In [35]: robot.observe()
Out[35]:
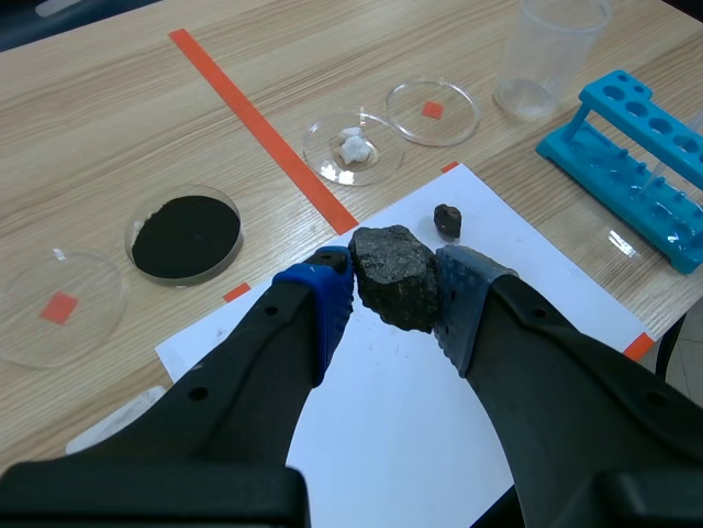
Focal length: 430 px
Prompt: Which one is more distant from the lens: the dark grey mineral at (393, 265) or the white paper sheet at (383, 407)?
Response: the white paper sheet

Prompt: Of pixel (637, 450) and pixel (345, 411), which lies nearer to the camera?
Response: Pixel (637, 450) is nearer.

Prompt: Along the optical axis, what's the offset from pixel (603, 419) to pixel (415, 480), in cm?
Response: by 18.4 cm

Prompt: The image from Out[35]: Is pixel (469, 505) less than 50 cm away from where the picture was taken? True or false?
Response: true

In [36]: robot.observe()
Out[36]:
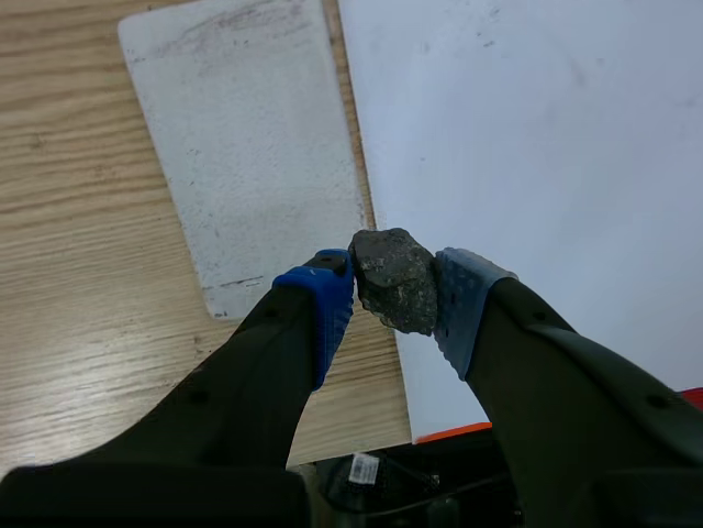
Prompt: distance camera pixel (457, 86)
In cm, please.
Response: 14.4 cm from the camera.

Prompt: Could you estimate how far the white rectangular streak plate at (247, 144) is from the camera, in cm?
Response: 13.4 cm, roughly.

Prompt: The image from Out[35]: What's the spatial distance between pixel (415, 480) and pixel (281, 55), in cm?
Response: Somewhere around 41.6 cm.

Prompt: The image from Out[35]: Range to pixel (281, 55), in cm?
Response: Its depth is about 45.0 cm.

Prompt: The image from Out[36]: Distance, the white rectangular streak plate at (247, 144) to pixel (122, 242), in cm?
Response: It comes to 6.0 cm.

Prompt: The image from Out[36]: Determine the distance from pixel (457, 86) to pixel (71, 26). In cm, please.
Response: Best guess: 12.3 cm.

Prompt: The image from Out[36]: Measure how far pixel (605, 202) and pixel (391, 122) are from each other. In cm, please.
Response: Around 8.6 cm, point to point.

